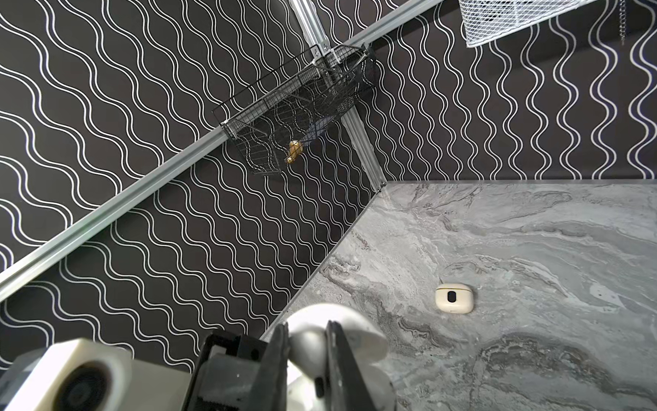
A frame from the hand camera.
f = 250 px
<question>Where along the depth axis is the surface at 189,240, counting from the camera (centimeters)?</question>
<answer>49.6 cm.</answer>
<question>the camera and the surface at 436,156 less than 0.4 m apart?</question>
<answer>No.</answer>
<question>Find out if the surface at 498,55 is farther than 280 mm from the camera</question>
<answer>Yes.</answer>
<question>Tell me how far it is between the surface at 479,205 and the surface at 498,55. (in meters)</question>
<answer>0.277 m.</answer>
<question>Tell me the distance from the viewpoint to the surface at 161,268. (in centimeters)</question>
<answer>46.4 cm.</answer>
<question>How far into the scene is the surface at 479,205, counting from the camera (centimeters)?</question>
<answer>56.9 cm.</answer>
